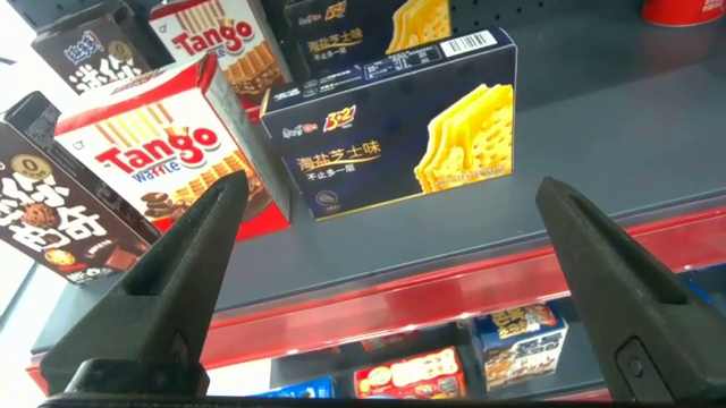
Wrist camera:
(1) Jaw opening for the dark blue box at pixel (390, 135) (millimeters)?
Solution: ~105 millimeters
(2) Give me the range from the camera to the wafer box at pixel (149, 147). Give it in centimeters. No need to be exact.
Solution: ~23 centimeters
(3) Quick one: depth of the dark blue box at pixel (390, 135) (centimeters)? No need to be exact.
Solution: ~25 centimeters
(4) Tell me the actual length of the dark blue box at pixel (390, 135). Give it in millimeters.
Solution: ~160 millimeters
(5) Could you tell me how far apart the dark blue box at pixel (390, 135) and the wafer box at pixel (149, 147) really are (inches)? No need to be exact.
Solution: ~6 inches
